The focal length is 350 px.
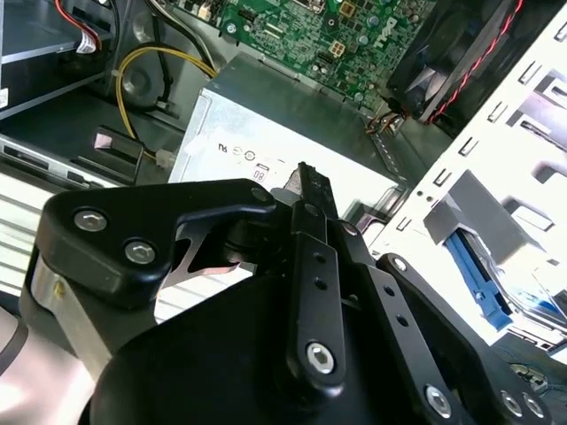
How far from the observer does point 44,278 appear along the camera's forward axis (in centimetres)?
7.8

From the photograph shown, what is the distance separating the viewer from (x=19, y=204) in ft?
0.75

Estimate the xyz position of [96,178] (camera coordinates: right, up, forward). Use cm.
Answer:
(-11.7, 2.0, 22.0)

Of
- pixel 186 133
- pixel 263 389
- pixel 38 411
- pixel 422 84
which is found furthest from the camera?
pixel 38 411

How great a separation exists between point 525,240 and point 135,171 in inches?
11.21

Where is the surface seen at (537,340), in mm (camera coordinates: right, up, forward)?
(221, -113, 301)

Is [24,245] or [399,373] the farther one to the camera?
[24,245]

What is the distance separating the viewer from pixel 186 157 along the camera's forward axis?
0.22 meters

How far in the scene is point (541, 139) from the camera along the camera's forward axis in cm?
35.3

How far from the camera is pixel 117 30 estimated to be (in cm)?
31.0

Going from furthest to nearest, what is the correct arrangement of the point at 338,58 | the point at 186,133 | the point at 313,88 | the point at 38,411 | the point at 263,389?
the point at 38,411, the point at 313,88, the point at 338,58, the point at 186,133, the point at 263,389

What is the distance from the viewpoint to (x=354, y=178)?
222mm

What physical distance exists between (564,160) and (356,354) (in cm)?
41.1

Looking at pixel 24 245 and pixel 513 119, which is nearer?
pixel 24 245

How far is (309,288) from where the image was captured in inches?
3.20

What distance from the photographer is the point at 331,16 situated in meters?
0.30

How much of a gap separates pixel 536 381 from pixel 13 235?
239.0 centimetres

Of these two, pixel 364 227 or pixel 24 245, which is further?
pixel 24 245

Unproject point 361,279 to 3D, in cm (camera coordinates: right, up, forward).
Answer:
(2.2, -2.0, 9.9)

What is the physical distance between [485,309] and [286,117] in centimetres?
23.5

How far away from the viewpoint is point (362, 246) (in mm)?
121

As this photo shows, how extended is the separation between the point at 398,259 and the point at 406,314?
36 millimetres

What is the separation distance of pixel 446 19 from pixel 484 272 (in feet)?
0.73
